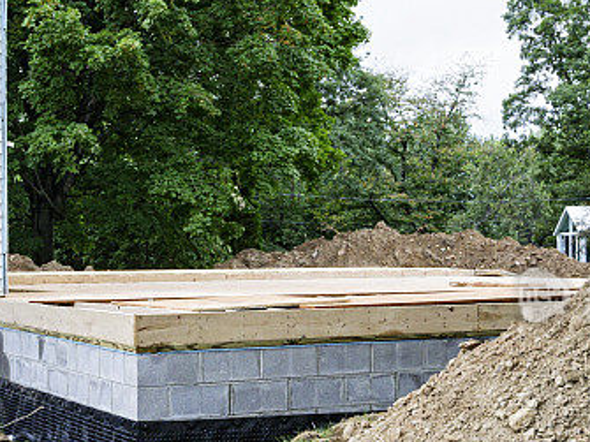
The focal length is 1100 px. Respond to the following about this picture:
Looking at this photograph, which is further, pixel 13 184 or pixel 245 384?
pixel 13 184

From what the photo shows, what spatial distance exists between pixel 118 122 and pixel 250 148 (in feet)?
7.13

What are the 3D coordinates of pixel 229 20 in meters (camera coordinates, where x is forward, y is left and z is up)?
(16.89, 1.00, 3.04)

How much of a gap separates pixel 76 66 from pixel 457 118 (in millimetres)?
15396

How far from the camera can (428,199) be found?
26746 mm

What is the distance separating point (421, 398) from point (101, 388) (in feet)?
7.87

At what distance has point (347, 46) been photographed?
21794mm

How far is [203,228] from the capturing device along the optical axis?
56.6 feet

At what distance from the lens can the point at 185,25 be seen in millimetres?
16017

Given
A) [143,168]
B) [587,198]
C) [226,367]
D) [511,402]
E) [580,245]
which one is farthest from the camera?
[587,198]

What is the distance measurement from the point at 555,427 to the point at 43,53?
13.0 metres

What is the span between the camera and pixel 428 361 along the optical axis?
24.9ft

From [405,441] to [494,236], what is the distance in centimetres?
2521

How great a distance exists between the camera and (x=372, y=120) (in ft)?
92.1

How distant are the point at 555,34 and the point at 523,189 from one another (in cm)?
657

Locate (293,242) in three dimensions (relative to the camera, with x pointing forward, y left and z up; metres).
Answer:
(23.02, 0.05, -0.45)

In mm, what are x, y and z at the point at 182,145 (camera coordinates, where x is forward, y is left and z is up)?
(17422, 1793, 1197)

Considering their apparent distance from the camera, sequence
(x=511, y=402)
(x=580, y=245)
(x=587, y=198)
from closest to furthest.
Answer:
1. (x=511, y=402)
2. (x=580, y=245)
3. (x=587, y=198)

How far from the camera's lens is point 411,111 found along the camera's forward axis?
28.9 m

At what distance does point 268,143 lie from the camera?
17600mm

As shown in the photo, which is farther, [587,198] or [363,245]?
[587,198]

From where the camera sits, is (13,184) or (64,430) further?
(13,184)

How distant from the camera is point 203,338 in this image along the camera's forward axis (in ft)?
21.8
